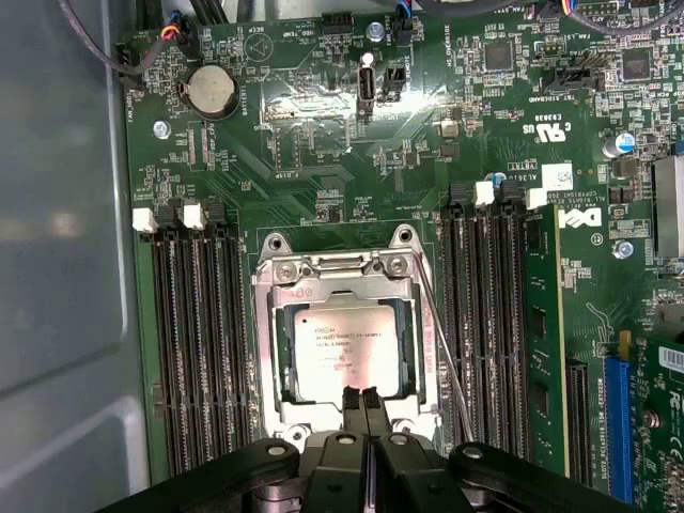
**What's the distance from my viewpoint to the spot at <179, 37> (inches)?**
About 7 inches.

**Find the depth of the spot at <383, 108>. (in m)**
That's 0.18 metres.

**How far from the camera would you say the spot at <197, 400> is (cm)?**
18 centimetres.

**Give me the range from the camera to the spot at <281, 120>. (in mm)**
It's about 184 millimetres away.

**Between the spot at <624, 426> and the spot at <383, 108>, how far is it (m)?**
I'd say 0.17 metres.

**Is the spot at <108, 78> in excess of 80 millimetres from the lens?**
yes

